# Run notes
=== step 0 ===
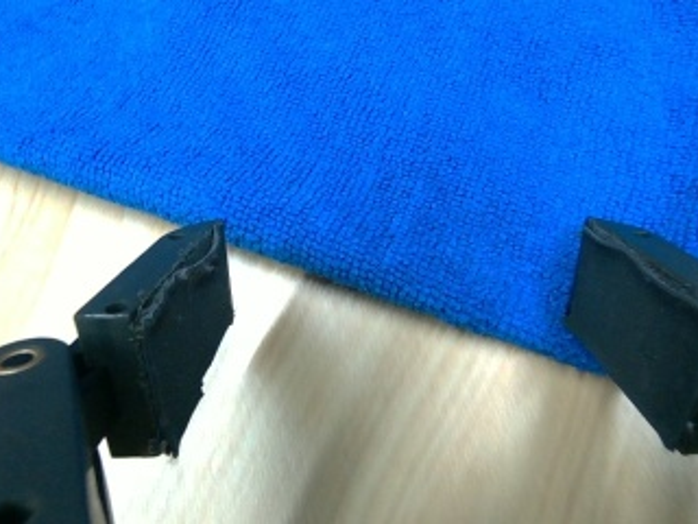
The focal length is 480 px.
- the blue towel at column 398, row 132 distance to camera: 4.4 inches
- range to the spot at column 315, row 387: 4.2 inches
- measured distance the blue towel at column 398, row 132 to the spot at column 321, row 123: 0.8 inches
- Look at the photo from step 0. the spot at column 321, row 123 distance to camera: 4.6 inches
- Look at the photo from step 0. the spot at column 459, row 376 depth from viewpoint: 4.0 inches
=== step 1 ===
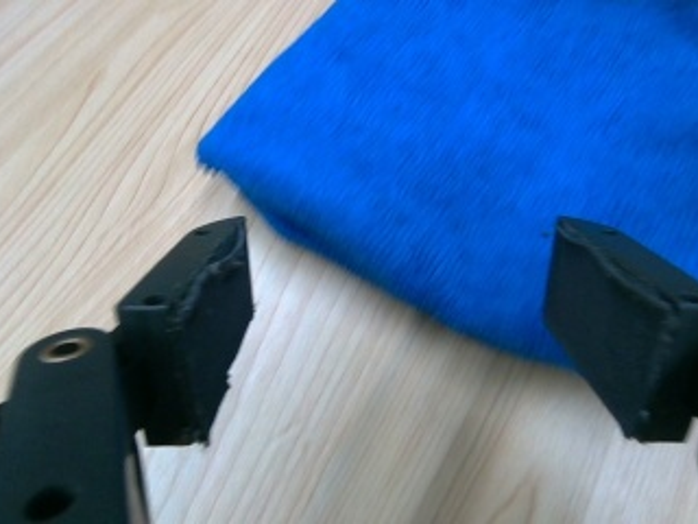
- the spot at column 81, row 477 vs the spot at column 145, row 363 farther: the spot at column 145, row 363
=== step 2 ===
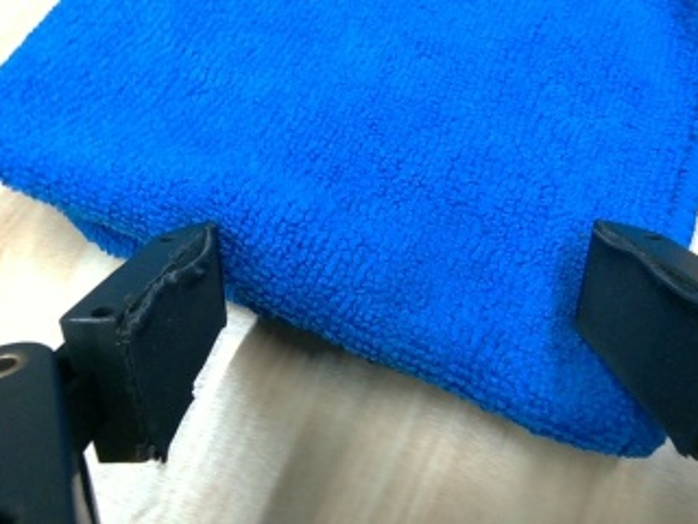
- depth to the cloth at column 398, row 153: 4.1 inches
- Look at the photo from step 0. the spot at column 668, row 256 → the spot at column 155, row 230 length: 4.2 inches
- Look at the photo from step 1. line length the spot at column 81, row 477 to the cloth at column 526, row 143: 6.1 inches
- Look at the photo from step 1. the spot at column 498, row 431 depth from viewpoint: 5.1 inches
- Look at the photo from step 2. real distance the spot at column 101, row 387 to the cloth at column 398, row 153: 2.8 inches
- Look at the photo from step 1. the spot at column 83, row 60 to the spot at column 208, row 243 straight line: 7.6 inches
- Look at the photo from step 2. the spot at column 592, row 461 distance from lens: 3.5 inches
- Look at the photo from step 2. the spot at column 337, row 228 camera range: 3.8 inches
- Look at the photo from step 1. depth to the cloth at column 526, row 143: 6.3 inches
